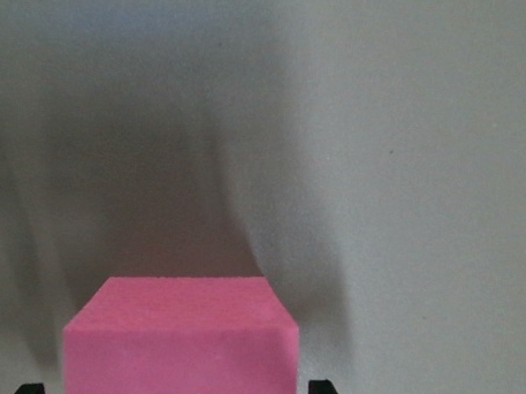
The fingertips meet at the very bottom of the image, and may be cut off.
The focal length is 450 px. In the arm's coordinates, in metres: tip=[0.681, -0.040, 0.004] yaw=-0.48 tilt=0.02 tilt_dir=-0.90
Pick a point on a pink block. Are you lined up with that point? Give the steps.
Pink block: at (180, 366)
Spot straight below the gripper: (178, 387)
Offset right in the picture ≈ 0.003 m
Offset up in the picture ≈ 0.032 m
Picture right, in the arm's axes = (cos(yaw), sin(yaw)) = (cos(-0.48), sin(-0.48)) = (0.887, -0.462)
Picture up, in the arm's axes = (-sin(yaw), cos(yaw)) = (0.462, 0.887)
Move = offset right * picture right + offset up * picture up = 0.003 * (0.887, -0.462) + 0.032 * (0.462, 0.887) = (0.017, 0.027) m
Goal = tip + move = (0.681, -0.040) + (0.017, 0.027) = (0.698, -0.013) m
Length of the move = sqrt(0.017^2 + 0.027^2) = 0.032 m
Lined up (within 0.02 m)? 0.032 >= 0.02, so no
